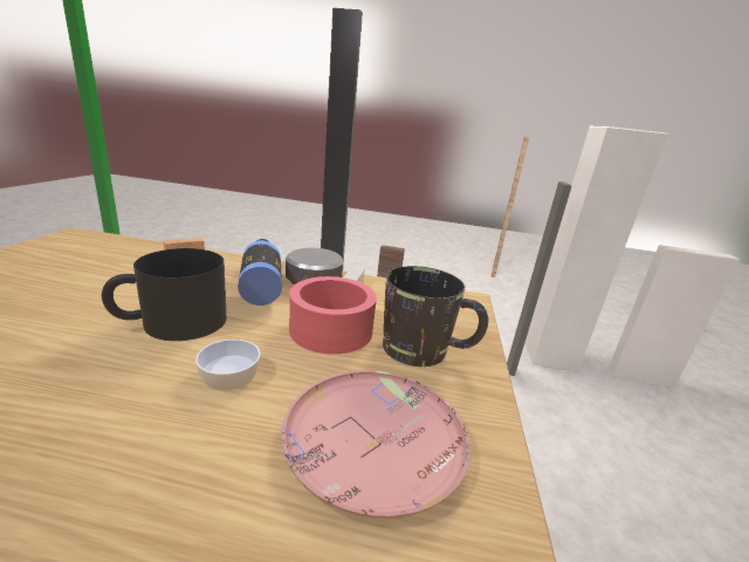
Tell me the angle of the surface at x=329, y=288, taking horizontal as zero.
90 deg
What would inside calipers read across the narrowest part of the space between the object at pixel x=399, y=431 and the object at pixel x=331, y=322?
2 in
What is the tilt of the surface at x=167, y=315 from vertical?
1 deg
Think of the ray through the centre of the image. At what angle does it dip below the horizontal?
23 deg
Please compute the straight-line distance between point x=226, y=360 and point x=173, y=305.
3 in
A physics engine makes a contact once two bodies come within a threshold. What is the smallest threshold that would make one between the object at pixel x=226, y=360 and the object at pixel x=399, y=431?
2 in
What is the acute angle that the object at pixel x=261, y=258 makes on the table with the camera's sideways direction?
76 deg
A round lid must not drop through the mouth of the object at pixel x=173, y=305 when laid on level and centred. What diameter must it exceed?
3 in
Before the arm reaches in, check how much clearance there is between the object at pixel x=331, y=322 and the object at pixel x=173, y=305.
3 in
